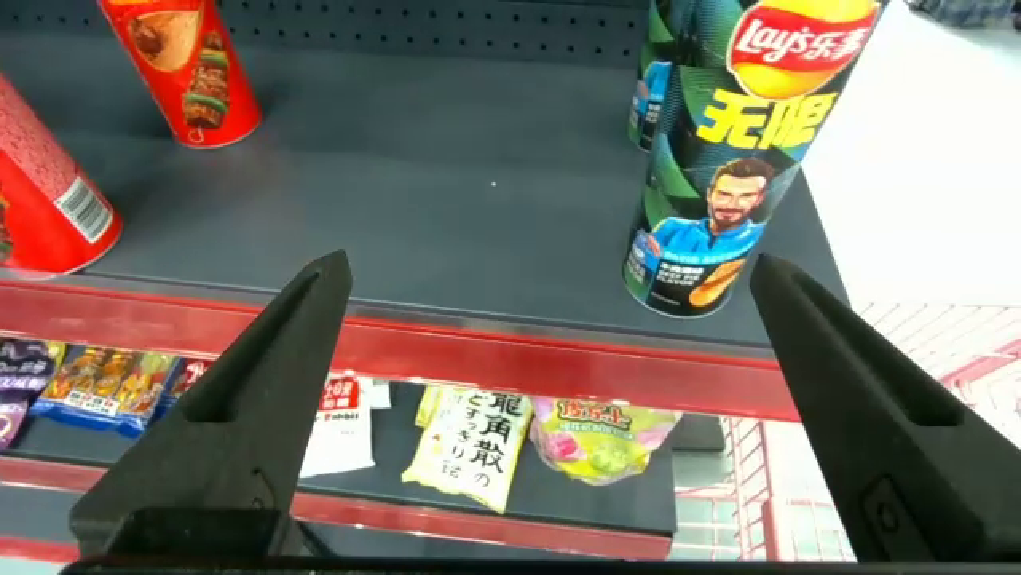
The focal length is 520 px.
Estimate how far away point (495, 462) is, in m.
0.670
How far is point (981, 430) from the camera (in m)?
0.075
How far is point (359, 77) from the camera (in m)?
0.458
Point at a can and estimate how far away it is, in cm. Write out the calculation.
Location: (171, 32)
Endpoints: (147, 83), (229, 37)
Apparent size = √((229 − 147)² + (83 − 37)²) = 94 px
Real size ≈ 6.2 cm
Distance from the camera = focal length × real size / apparent size = 520 × 6.2 / 94 = 34.3 cm
